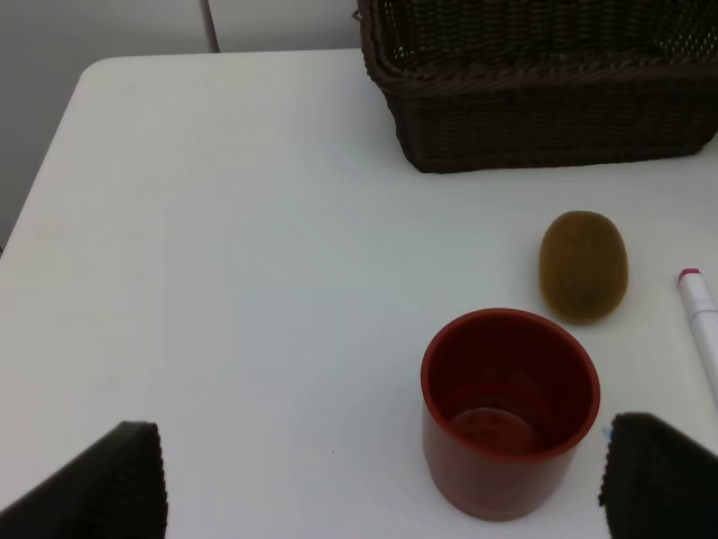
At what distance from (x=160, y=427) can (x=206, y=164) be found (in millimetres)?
241

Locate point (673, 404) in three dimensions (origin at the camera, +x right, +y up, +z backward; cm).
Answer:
(18.5, -7.8, -41.2)

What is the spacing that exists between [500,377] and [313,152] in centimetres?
27.7

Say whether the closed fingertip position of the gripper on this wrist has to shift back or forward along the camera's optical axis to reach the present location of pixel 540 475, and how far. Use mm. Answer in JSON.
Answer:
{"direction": "forward", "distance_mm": 196}

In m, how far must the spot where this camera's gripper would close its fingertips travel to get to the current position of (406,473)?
0.28

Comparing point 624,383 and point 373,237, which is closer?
point 624,383

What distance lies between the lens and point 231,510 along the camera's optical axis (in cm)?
38.1

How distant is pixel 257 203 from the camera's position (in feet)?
1.77

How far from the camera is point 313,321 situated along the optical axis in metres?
0.46

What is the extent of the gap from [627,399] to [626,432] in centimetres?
32.7

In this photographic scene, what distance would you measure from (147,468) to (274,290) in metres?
0.37

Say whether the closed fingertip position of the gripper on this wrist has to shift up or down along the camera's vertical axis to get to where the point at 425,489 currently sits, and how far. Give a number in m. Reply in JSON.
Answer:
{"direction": "down", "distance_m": 0.091}

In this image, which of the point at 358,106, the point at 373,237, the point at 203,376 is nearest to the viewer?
the point at 203,376

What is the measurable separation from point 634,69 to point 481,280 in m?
0.17

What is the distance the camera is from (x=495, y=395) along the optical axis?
15.63 inches

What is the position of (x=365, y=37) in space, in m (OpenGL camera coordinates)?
(0.000, 0.175, -0.508)

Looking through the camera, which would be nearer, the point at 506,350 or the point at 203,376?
the point at 506,350

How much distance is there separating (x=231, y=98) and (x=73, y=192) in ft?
0.55

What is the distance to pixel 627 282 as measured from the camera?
44.3 cm

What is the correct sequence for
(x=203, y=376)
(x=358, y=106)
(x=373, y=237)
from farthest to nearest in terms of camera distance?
(x=358, y=106), (x=373, y=237), (x=203, y=376)

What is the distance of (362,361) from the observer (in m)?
0.44

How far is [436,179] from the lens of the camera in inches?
21.70

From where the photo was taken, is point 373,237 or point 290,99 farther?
point 290,99

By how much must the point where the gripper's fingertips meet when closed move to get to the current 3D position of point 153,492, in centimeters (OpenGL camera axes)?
(-3.9, -0.7, 0.7)

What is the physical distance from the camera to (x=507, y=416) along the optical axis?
15.72 inches

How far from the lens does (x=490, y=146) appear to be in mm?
523

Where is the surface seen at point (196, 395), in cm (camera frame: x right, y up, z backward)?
(-10.6, -7.6, -42.8)
